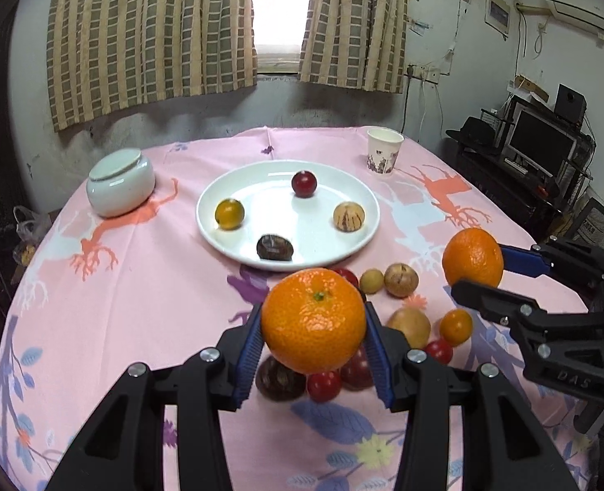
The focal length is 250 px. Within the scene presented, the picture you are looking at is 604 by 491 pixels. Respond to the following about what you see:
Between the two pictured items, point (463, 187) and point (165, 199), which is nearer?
point (165, 199)

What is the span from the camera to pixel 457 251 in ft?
0.42

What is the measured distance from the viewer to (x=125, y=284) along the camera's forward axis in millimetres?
254

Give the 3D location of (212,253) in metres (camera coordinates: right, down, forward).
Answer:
(-0.110, 0.010, 0.299)

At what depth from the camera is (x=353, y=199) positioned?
1.276 feet

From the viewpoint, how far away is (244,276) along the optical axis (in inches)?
11.06

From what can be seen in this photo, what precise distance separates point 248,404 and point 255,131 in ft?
1.96

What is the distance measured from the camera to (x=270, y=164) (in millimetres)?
429

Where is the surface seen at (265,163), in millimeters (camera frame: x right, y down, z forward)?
(-66, -143, 427)

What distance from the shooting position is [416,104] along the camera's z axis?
3.451 feet

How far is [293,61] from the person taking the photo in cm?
84.1

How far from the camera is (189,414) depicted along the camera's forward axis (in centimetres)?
5.0

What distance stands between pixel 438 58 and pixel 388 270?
4.295 ft

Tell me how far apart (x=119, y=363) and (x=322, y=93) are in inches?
44.22

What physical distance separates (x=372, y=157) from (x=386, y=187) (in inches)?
2.55

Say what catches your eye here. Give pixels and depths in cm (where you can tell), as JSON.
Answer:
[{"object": "lidded white jar", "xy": [120, 182], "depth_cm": 32.3}, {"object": "dark chestnut-like fruit", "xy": [275, 247], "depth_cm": 27.6}, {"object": "paper cup", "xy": [384, 151], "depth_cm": 42.9}, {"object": "yellow fruit", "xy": [229, 214], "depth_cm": 31.4}, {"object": "red fruit", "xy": [303, 184], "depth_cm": 38.0}, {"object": "white plate", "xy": [353, 244]}]

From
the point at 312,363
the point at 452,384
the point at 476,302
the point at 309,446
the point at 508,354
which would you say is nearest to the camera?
the point at 452,384

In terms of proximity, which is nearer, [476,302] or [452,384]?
[452,384]
